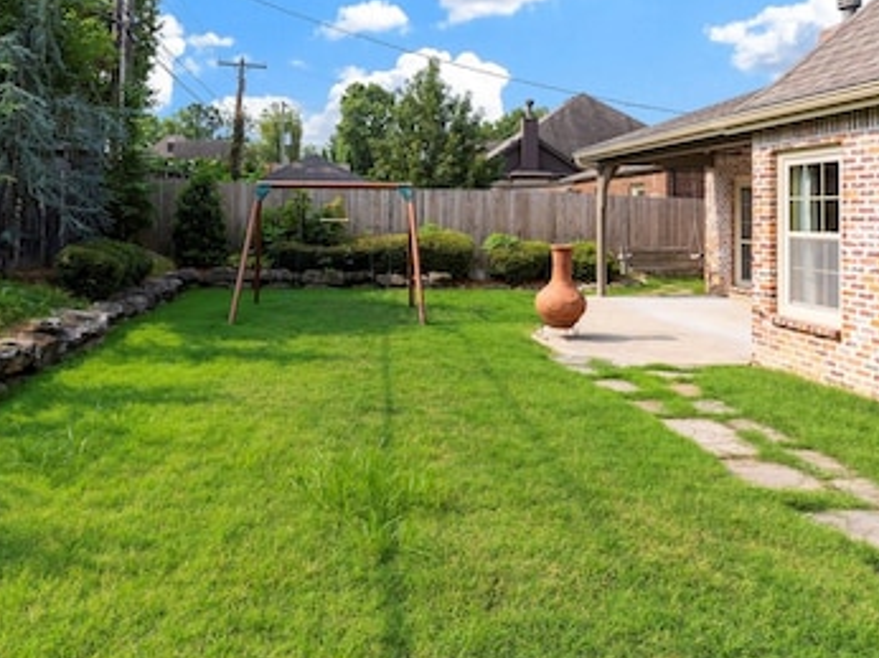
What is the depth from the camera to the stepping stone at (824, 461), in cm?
426.6
